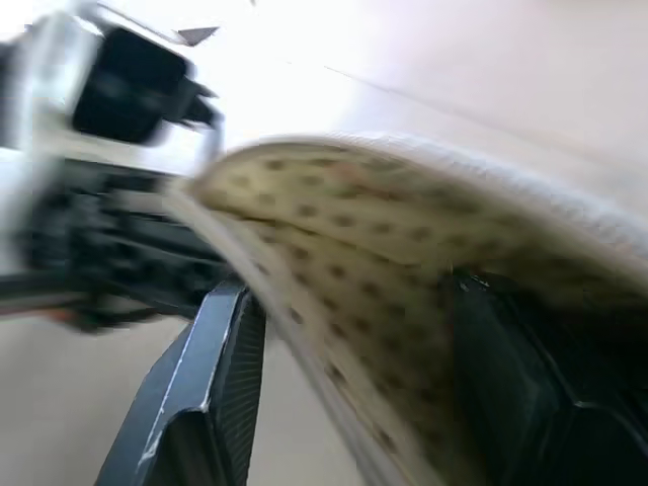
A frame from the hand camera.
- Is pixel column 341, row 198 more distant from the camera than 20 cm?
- nope
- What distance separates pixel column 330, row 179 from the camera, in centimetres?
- 9.4 cm
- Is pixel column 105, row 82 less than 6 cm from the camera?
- nope
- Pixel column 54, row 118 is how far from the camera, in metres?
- 0.130 m
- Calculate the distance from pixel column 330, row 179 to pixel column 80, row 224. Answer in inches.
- 3.3 in
